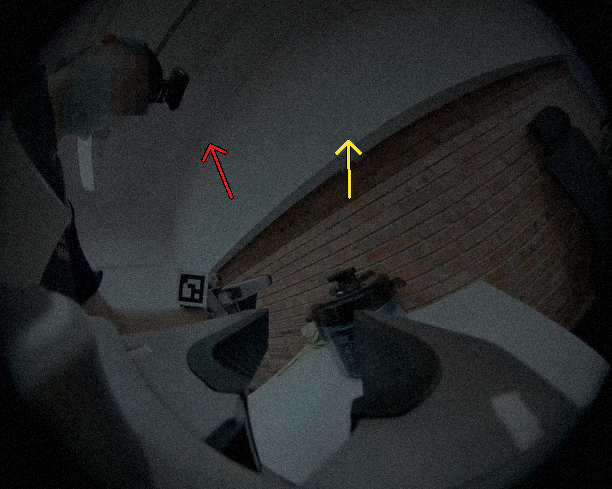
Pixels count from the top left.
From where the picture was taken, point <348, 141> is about 19.0 inches away.
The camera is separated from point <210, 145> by 43.6 inches.
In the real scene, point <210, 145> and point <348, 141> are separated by 55.0 inches, point to point.
